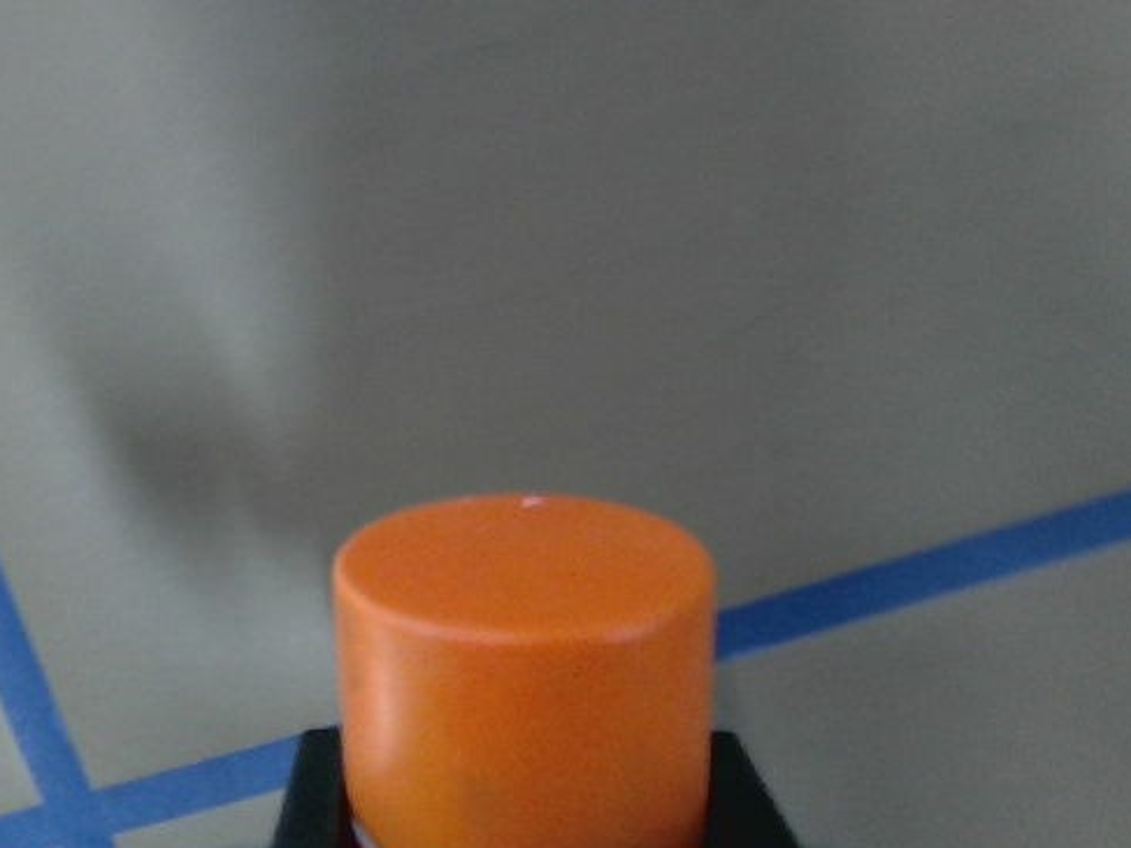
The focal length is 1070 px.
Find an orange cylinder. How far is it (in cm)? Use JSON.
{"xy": [523, 635], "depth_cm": 11.7}
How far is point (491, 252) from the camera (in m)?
0.18
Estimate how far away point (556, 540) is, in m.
0.14
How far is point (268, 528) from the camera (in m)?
0.19
